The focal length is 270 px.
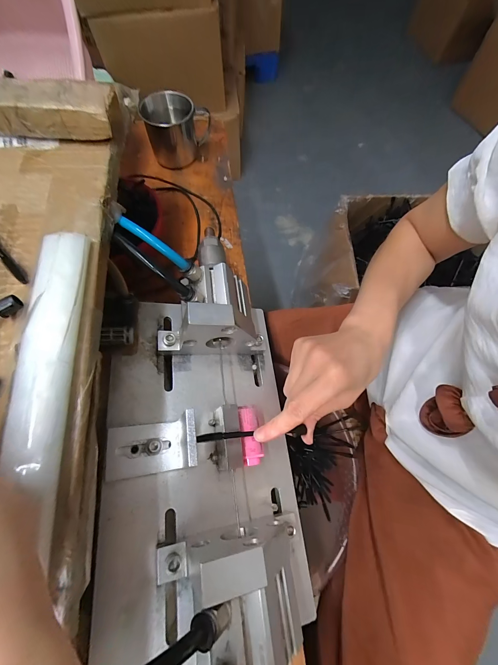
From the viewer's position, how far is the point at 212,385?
26.3 cm

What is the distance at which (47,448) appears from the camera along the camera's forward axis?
0.434 ft

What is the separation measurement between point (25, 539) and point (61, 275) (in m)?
0.136

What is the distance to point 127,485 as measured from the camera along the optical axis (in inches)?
8.19

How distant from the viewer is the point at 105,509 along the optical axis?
19.9 cm

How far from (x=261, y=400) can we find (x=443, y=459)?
0.215 m

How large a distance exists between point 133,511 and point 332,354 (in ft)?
0.634

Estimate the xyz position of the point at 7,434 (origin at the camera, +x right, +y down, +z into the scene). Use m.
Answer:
(-0.115, 0.049, 0.130)

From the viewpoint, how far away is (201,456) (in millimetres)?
236

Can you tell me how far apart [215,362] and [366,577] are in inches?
12.66

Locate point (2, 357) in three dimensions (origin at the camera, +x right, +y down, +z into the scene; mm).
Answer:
(-142, 14, 157)

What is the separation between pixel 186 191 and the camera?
40.6cm

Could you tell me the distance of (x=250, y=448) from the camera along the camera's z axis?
228mm

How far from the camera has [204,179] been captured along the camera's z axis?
421mm

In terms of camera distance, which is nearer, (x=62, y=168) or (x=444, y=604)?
(x=62, y=168)

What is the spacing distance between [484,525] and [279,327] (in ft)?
1.177

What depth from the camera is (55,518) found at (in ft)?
0.419

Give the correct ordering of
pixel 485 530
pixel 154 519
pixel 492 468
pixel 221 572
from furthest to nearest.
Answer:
pixel 485 530 > pixel 492 468 > pixel 154 519 > pixel 221 572

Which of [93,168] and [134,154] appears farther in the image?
[134,154]

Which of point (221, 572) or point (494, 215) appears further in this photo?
point (494, 215)

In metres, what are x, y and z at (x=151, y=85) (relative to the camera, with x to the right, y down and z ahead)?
(-0.428, -1.086, 1.196)

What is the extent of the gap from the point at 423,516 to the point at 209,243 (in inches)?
16.69

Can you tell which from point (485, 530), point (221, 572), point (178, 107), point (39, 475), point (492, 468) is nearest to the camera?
point (39, 475)
